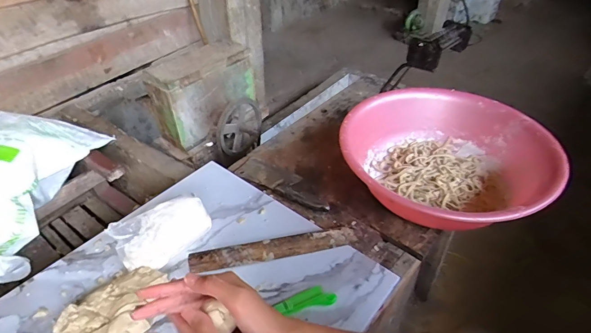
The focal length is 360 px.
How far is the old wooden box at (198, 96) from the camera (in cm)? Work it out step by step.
Edge pixels: (155, 112), (252, 73)
Actual size ≈ 35.4 cm
Size in the image = sqrt((252 - 155)^2 + (112 - 73)^2) = 105 px
Distance from the camera = focal length * actual size / size in the image = 360 * 35.4 / 105 = 121.4 cm
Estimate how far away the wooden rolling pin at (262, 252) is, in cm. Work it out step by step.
Edge pixels: (188, 264), (355, 235)
Actual size ≈ 29.6 cm
Size in the image = sqrt((355 - 188)^2 + (264 - 235)^2) = 169 px
Distance from the camera = focal length * actual size / size in the image = 360 * 29.6 / 169 = 63.1 cm
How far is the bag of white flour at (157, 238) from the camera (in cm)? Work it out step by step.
Edge pixels: (117, 253), (209, 215)
Actual size ≈ 17.6 cm
Size in the image = sqrt((209 - 117)^2 + (253 - 215)^2) = 100 px
Distance from the camera = focal length * actual size / size in the image = 360 * 17.6 / 100 = 63.4 cm
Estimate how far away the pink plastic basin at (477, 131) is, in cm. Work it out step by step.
Edge pixels: (343, 157), (568, 157)
Actual size ≈ 46.9 cm
Size in the image = 568 - 343 = 225 px
Distance from the camera = focal length * actual size / size in the image = 360 * 46.9 / 225 = 75.0 cm
